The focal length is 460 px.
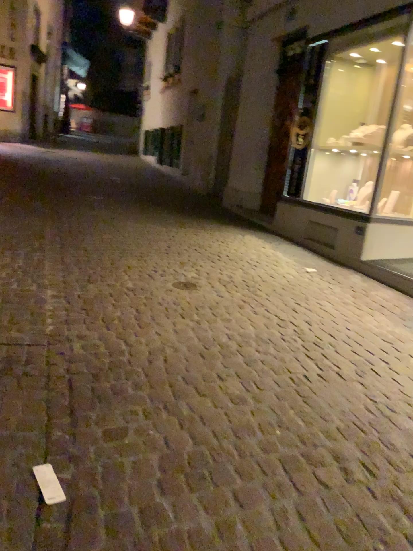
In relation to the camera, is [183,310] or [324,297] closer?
[183,310]

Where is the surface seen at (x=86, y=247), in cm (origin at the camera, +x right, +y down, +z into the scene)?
(-111, -20, 423)

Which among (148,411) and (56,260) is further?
(56,260)

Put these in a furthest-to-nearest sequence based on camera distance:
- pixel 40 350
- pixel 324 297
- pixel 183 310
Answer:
pixel 324 297, pixel 183 310, pixel 40 350

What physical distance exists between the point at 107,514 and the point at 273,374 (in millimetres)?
1154

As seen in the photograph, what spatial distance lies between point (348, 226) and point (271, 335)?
7.06 feet

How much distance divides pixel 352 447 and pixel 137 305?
1674 mm

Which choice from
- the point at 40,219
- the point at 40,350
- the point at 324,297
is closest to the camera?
the point at 40,350

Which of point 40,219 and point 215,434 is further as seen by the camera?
point 40,219

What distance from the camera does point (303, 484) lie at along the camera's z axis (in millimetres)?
1662

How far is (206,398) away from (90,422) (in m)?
0.54

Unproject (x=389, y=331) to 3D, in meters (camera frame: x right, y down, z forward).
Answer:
(1.24, 0.42, 3.09)

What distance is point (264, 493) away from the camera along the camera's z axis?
5.29 ft

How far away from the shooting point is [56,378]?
7.11 feet

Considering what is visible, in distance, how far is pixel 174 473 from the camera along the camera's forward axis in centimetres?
167

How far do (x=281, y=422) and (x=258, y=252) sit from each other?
114 inches

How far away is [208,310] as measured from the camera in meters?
3.14

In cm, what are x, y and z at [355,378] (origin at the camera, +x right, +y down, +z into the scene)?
(79, 58, 242)

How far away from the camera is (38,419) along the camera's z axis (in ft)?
6.17

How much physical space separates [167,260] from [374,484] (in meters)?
2.77

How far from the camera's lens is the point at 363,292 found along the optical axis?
12.6 ft

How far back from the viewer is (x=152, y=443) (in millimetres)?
1811

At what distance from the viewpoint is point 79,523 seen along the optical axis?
1455 mm
